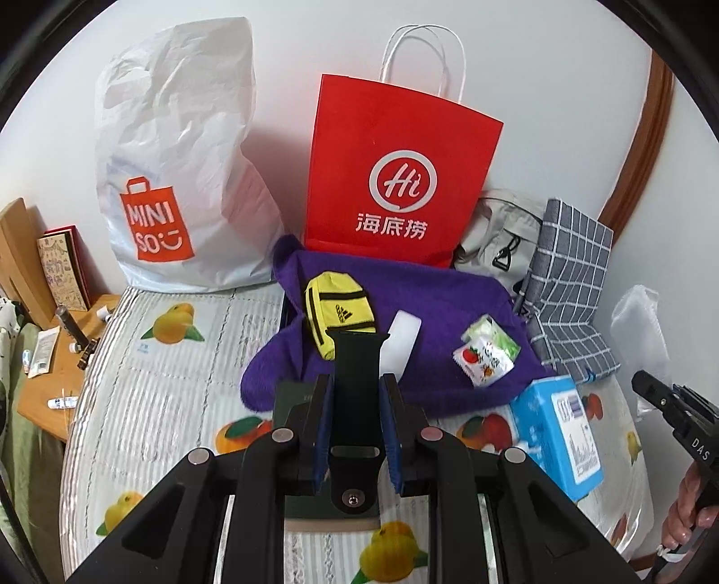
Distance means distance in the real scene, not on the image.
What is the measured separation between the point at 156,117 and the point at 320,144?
0.596 feet

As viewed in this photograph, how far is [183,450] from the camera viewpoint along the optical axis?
0.202 m

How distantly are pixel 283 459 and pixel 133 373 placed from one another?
289 mm

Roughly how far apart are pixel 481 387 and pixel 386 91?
355mm

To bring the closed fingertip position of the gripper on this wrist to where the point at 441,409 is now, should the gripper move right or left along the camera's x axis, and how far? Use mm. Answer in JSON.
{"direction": "right", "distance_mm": 90}

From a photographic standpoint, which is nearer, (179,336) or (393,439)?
(393,439)

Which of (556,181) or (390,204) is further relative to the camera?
(556,181)

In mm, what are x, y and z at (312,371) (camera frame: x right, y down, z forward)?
(-45, 62, 284)

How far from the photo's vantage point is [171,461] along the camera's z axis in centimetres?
19.1

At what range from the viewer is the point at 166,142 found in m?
0.162

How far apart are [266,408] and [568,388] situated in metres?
0.351

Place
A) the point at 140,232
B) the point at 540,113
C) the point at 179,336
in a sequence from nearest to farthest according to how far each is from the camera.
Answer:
the point at 140,232, the point at 179,336, the point at 540,113

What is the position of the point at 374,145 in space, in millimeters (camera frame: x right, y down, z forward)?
(21, -189, 271)

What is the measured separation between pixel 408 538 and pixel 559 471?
170 mm

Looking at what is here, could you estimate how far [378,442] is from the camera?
4.19 inches

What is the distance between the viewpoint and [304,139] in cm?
35.1

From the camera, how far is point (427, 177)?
302mm

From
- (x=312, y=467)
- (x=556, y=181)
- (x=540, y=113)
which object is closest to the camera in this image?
(x=312, y=467)

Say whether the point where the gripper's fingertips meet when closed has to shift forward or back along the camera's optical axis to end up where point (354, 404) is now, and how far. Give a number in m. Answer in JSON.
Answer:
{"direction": "back", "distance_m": 0.018}

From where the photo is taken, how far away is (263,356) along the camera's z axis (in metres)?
0.249

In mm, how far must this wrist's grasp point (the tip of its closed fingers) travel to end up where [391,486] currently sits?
163

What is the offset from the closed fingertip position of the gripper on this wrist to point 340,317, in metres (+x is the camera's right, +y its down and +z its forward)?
(-0.016, -0.028, 0.188)

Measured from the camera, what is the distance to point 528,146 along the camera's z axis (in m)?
0.366

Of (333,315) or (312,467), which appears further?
(333,315)

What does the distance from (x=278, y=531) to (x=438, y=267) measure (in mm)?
404

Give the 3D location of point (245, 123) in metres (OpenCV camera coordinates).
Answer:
(-0.100, -0.173, 0.194)

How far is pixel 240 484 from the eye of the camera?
0.053 m
